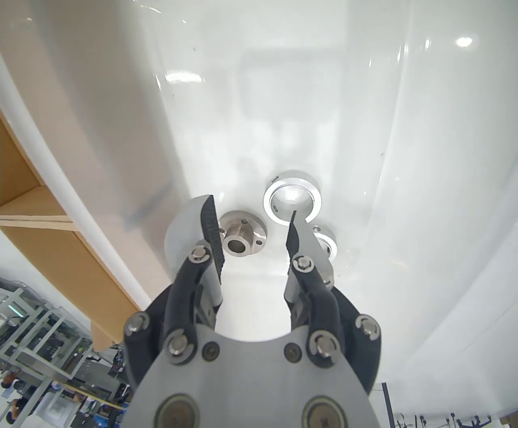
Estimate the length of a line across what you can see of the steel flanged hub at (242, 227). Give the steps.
Actual span ≈ 4.6 cm
Edge pixels: (240, 210), (246, 255)
Apparent span = √((246 − 240)² + (255 − 210)²) = 45 px
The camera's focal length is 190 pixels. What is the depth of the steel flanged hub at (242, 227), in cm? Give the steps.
Distance from the camera = focal length × actual span / apparent span = 190 × 4.6 / 45 = 19.4 cm
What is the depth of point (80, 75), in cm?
9.5
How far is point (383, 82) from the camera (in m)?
0.118
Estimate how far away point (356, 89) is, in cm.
12.3
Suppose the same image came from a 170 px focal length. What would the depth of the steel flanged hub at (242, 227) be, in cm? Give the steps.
Distance from the camera = focal length × actual span / apparent span = 170 × 4.6 / 45 = 17.4 cm
